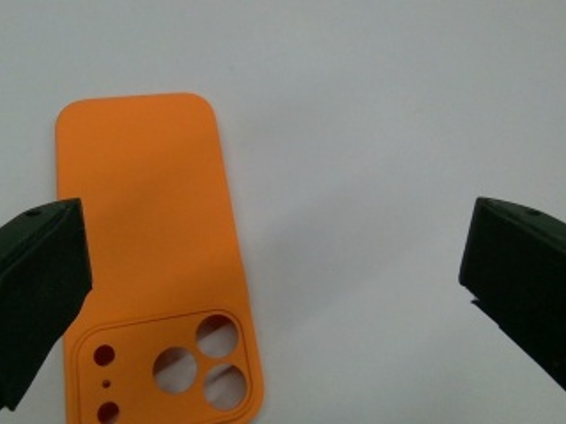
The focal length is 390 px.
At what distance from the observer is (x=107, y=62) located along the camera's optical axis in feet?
0.65

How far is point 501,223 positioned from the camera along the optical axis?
0.267 feet

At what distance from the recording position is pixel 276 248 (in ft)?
0.62

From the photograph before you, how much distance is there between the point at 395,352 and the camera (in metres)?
0.18

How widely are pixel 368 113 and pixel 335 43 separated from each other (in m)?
0.05

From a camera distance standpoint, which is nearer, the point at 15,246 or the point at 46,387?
the point at 15,246

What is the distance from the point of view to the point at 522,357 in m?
0.20

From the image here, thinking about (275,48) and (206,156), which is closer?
(206,156)

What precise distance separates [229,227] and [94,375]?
8.0 cm

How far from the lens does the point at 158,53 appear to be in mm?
208

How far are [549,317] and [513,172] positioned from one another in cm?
19.4

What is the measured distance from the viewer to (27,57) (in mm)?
189

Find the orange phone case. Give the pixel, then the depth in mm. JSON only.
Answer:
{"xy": [151, 257], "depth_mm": 161}

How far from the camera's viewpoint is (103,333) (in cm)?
14.6

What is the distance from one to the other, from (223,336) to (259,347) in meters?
0.02

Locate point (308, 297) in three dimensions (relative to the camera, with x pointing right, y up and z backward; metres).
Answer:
(0.012, -0.041, -0.184)

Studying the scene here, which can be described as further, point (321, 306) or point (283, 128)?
point (283, 128)

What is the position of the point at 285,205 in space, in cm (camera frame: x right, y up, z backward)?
(0.1, 0.3, -19.6)
